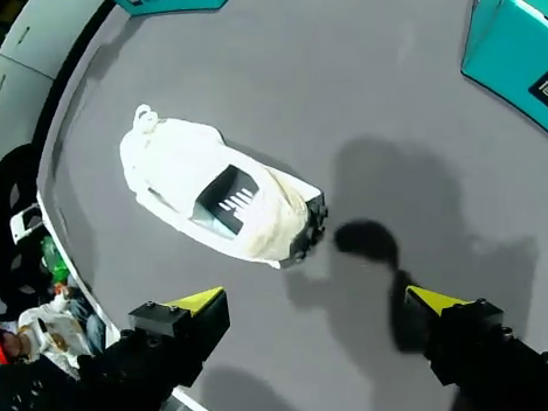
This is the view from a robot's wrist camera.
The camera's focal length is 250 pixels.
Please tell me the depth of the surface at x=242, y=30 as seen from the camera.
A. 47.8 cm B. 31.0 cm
B.
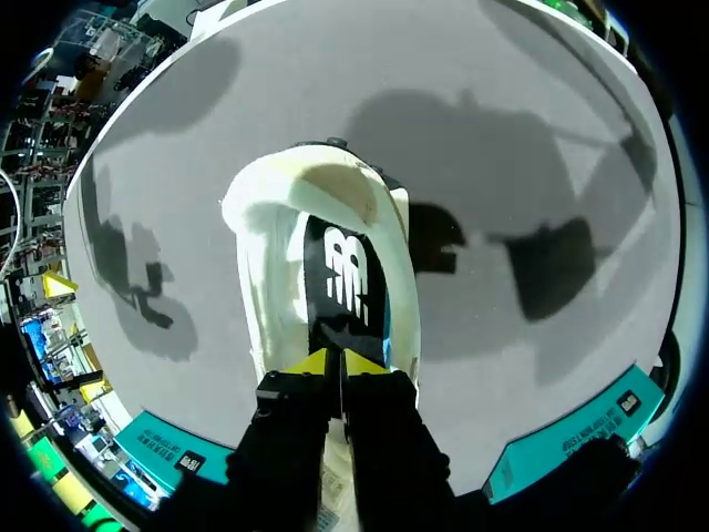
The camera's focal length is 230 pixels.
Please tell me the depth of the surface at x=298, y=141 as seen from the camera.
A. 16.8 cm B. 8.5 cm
A.
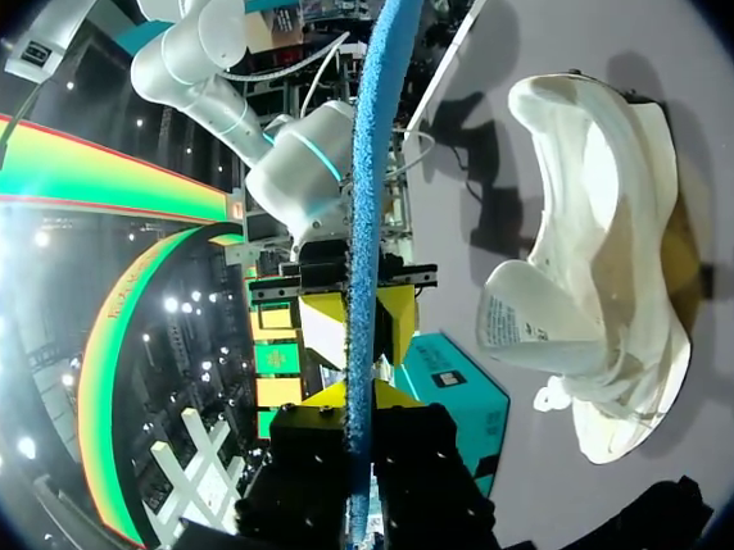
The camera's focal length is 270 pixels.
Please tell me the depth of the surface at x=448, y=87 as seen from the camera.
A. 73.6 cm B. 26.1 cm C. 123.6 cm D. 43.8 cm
D.
